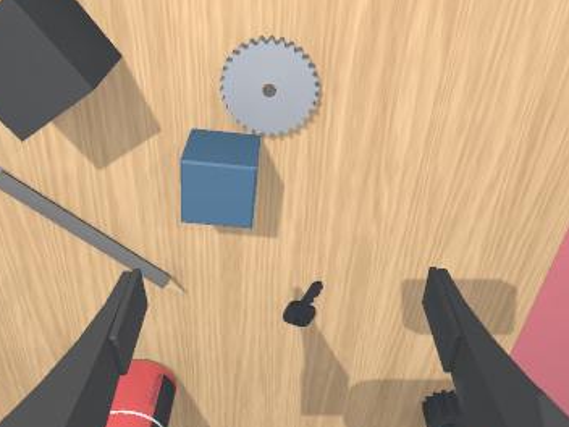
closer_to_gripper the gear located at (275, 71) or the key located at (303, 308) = The gear
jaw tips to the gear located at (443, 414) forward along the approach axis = 0.122 m
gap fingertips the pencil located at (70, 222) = 0.198 m
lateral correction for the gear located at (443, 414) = Right
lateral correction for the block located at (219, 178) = Left
